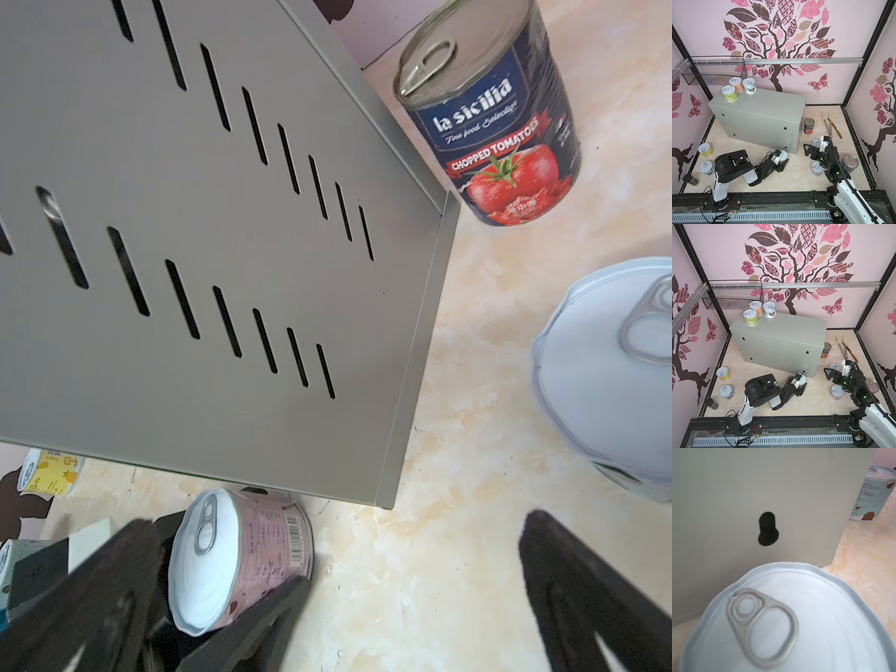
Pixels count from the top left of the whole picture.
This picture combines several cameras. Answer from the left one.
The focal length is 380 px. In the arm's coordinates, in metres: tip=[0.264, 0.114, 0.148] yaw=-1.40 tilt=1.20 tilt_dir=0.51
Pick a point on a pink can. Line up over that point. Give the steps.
Pink can: pixel (240, 558)
Spot straight below the gripper: (520, 563)
Gap right in the image ≈ -0.139 m
Gap up in the image ≈ 0.007 m
Image right, in the arm's axes = (cos(yaw), sin(yaw)) = (cos(-1.40), sin(-1.40)) = (0.170, -0.985)
Image up, in the arm's axes = (-sin(yaw), cos(yaw)) = (0.985, 0.170)
Move = gap right · image right + gap up · image up = -0.139 · (0.170, -0.985) + 0.007 · (0.985, 0.170) = (-0.017, 0.138) m
Target = tip + move = (0.264, 0.114) + (-0.017, 0.138) = (0.247, 0.252) m
Length of the move = √((-0.017)² + 0.138²) = 0.139 m
Lined up already (within 0.02 m)? 0.139 ≥ 0.02, so no
